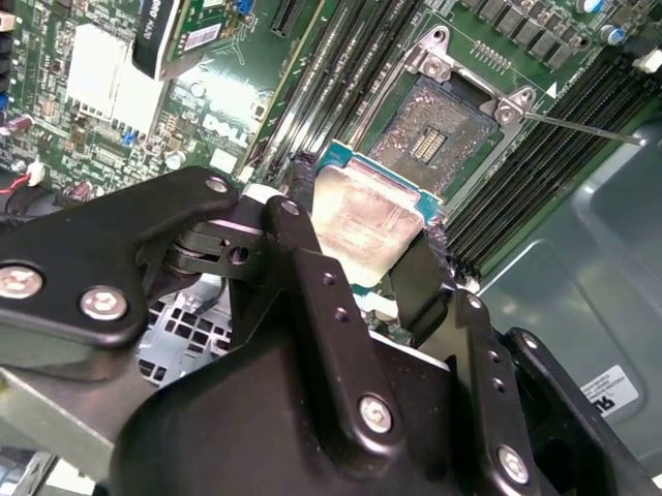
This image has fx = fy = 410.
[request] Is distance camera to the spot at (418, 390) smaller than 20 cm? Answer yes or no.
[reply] Yes
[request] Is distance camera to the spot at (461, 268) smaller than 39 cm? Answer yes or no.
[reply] Yes
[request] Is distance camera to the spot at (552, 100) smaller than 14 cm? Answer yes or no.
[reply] No
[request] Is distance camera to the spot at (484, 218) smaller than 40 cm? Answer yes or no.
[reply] Yes
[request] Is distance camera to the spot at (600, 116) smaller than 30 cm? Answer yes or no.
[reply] Yes
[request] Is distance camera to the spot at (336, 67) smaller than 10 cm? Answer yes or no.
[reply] No
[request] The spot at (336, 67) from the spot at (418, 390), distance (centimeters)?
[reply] 16.9 cm
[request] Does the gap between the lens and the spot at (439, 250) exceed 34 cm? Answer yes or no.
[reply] No
